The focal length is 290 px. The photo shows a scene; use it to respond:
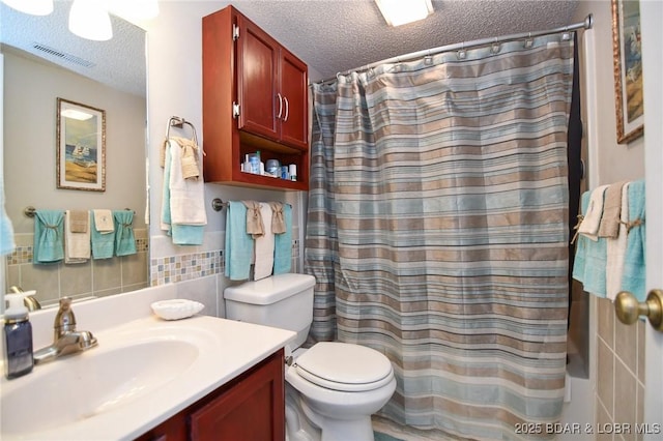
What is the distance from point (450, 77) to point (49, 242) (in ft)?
5.69

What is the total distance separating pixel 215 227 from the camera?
1.37 meters

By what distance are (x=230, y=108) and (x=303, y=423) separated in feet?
4.81

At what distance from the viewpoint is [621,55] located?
894 mm

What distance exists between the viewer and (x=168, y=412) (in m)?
0.54

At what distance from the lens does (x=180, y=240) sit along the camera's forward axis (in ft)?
3.67

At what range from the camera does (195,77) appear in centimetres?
126

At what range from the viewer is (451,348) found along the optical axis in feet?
4.84

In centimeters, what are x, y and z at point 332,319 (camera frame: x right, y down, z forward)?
(0, 63, 183)

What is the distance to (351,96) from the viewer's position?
1696 mm

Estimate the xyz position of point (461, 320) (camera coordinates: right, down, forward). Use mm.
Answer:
(652, 501, 1444)

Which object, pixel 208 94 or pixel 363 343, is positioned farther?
pixel 363 343

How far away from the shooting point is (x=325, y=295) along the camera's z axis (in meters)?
1.80

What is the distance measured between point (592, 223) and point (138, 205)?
153 cm

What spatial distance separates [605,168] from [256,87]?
1.51m

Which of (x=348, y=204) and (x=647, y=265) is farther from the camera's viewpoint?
(x=348, y=204)

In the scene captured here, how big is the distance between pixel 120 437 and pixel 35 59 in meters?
1.02

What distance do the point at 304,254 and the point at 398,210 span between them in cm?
72

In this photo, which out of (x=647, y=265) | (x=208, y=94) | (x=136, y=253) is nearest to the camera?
(x=647, y=265)

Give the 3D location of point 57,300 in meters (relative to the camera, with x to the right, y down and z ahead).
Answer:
(-0.80, 0.24, 0.85)

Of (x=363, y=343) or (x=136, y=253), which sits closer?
(x=136, y=253)

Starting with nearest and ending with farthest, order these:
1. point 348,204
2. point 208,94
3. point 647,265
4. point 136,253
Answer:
1. point 647,265
2. point 136,253
3. point 208,94
4. point 348,204

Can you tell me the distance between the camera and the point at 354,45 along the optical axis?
5.91 feet
